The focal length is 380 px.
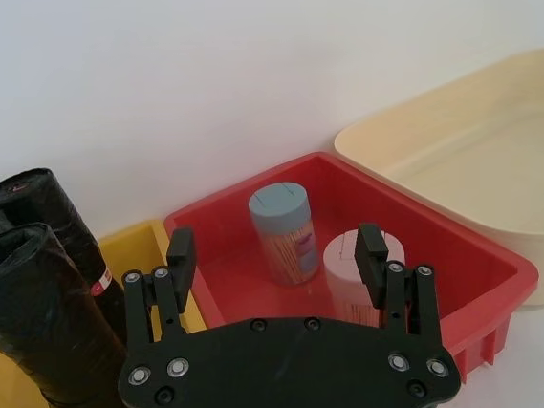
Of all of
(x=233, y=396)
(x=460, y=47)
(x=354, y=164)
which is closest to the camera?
(x=233, y=396)

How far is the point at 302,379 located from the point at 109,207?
286 millimetres

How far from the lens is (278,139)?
1.315 ft

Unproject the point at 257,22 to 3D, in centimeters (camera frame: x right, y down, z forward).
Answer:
(-1.3, -16.8, 34.7)

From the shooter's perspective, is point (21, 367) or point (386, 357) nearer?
point (386, 357)

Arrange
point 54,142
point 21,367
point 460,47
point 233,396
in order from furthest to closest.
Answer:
point 460,47, point 54,142, point 21,367, point 233,396

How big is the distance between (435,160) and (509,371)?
0.988 ft

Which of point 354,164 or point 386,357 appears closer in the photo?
point 386,357

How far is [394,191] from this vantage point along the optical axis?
1.051 ft

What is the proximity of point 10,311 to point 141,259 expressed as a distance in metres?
0.19

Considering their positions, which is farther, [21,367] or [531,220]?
[531,220]

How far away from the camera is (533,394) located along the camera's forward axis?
0.24 metres

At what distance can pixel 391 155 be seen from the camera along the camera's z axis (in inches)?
18.63

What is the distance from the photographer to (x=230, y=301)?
1.132 feet

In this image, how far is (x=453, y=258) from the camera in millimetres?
276

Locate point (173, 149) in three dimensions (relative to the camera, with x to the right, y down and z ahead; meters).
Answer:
(-0.091, -0.050, 0.345)

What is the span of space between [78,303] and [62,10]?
215mm

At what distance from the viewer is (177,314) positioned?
139mm

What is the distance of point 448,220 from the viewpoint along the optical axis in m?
0.28

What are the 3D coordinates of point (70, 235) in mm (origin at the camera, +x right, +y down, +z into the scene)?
(-145, 23, 266)

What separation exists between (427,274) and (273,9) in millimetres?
296

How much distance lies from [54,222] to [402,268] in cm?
22.4

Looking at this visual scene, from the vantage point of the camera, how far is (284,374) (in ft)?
0.34
